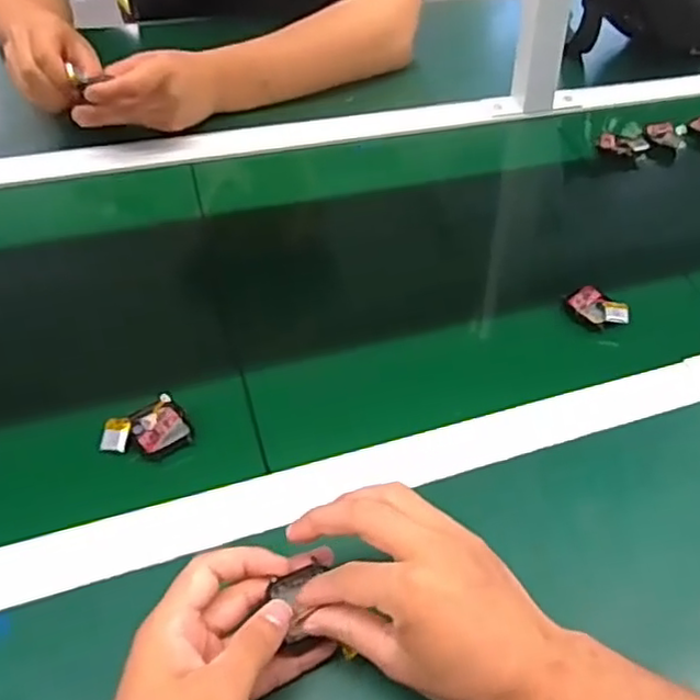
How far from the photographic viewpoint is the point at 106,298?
1.069 m

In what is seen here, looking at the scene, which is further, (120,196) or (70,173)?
(120,196)

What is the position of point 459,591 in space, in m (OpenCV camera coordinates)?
(0.053, 0.115, 0.322)

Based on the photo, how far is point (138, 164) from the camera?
757mm

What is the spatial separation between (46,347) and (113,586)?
0.705m

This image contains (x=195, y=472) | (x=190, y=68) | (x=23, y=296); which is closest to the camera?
(x=195, y=472)

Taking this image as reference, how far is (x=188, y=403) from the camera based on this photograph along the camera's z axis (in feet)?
1.749

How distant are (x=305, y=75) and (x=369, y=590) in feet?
2.048

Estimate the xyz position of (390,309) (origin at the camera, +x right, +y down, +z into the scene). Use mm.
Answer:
(58, -51, 910)

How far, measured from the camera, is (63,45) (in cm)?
73.3

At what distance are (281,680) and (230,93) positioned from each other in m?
0.598

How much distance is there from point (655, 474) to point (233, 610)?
11.88 inches

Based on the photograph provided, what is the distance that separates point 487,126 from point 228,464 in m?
0.527

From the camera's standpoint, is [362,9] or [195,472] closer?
[195,472]

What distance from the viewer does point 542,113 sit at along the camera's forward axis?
79.0 centimetres

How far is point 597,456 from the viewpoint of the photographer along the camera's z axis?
0.483 meters

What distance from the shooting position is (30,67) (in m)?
0.719

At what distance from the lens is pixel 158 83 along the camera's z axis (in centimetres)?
70.5

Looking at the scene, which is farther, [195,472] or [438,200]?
[438,200]

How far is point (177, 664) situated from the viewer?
1.119 ft

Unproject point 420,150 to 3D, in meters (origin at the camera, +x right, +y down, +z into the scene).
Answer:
(0.091, -0.238, 0.851)

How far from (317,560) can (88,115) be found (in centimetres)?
53.7

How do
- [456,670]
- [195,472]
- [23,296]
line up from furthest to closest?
[23,296]
[195,472]
[456,670]
